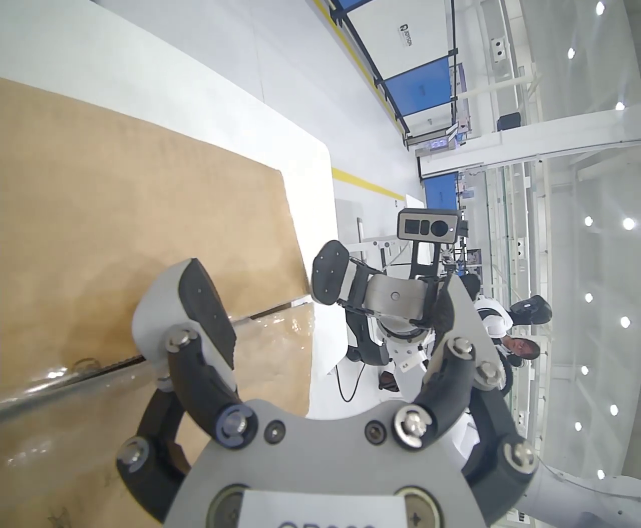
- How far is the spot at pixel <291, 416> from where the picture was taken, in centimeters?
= 6.0
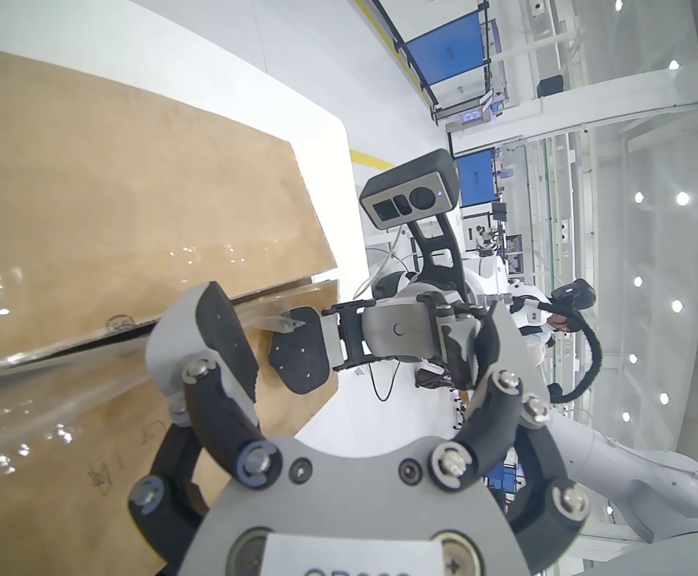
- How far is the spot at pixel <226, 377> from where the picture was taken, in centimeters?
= 7.9
